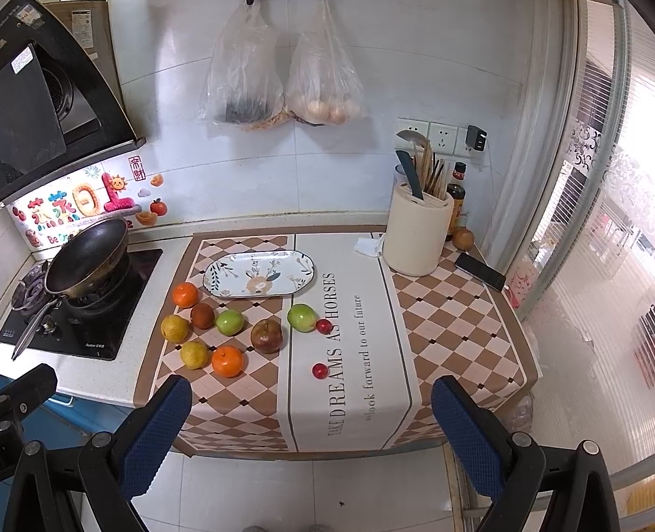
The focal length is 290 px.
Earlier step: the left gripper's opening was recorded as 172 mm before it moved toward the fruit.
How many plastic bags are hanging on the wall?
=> Two bags
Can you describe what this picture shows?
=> It shows a kitchen corner with a pan on a stove at the left, fruit and a plate on a brown checkered mat, a holder of utensils near the wall, and robot grippers in the foreground.
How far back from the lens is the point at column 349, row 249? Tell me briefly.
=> Roughly 80.1cm from the viewpoint.
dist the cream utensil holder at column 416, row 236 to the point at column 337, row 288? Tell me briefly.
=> 22.5cm
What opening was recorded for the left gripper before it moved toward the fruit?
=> The left gripper's opening was recorded as 172 mm.
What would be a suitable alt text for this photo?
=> Two black robot grippers face a kitchen counter set with assorted fruit, a patterned plate and a utensil holder.
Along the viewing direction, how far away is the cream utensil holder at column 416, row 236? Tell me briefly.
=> The depth is 64.7cm.
